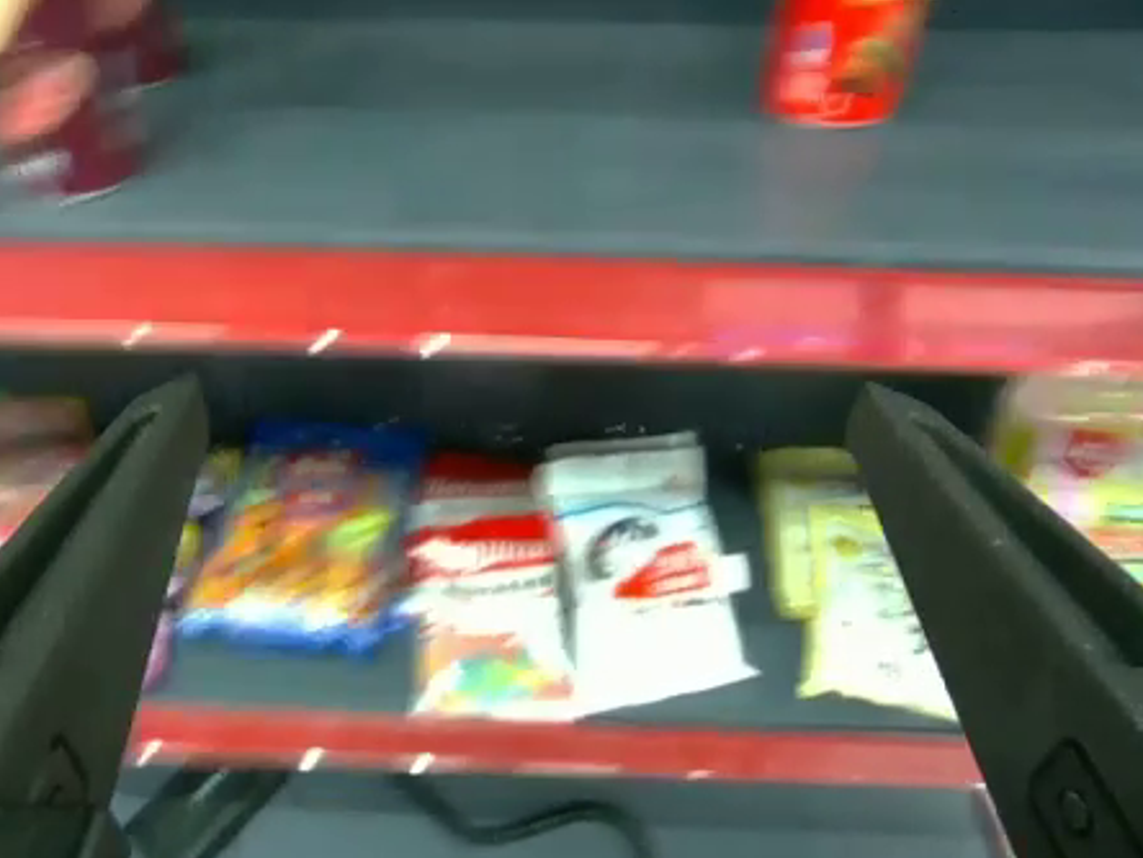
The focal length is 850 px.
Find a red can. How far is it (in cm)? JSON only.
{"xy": [850, 19], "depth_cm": 41.7}
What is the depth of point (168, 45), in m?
0.500
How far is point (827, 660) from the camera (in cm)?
67.2
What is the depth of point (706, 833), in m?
0.985
